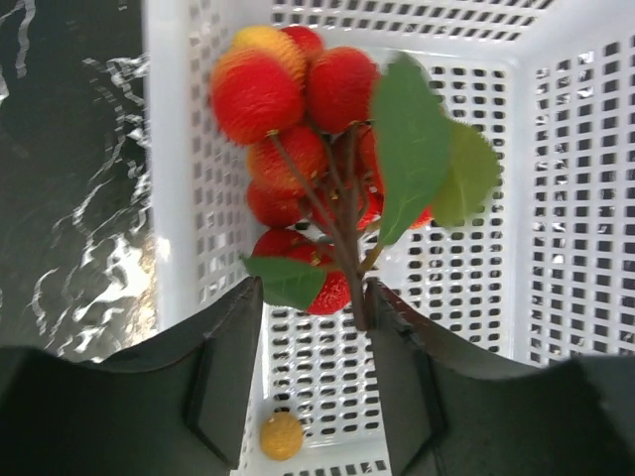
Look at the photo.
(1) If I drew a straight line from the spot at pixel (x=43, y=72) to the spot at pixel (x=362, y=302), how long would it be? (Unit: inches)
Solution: About 9.0 inches.
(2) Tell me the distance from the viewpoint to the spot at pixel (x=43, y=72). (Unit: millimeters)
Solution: The spot at pixel (x=43, y=72) sits about 223 millimeters away.
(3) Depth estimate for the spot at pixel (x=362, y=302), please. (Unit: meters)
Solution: Close to 0.151 meters.
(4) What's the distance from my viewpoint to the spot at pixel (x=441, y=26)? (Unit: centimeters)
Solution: That's 23.6 centimeters.
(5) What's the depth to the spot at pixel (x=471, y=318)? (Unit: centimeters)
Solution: Close to 28.1 centimeters.
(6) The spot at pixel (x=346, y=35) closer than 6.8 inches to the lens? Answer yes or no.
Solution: No
